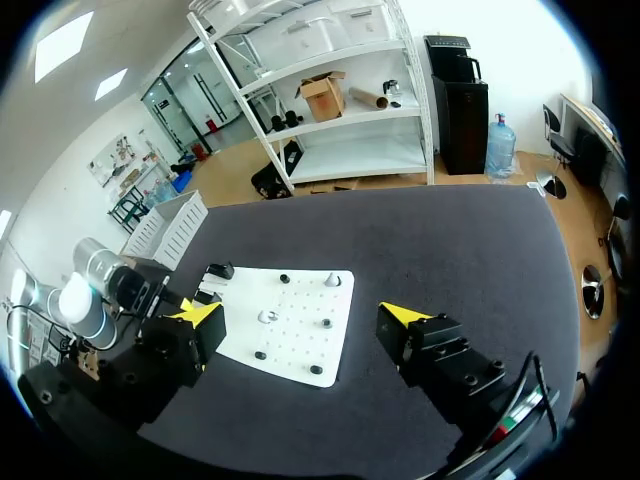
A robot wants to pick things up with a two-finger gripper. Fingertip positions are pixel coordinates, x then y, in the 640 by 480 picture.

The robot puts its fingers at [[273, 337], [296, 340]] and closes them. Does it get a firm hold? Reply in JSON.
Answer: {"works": false, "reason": "misses"}

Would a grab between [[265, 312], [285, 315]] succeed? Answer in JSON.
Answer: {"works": true}

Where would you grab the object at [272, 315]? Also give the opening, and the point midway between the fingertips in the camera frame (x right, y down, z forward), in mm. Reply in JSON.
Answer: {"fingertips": [[273, 306], [274, 334]], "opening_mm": 43, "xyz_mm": [-46, 119, 271]}

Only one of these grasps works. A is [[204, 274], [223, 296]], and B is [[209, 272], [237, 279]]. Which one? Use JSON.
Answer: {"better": "B", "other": "slips"}

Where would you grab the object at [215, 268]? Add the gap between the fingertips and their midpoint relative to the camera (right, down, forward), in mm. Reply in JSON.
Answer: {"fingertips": [[209, 286], [234, 262]], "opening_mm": 71, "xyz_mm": [-162, 77, 372]}

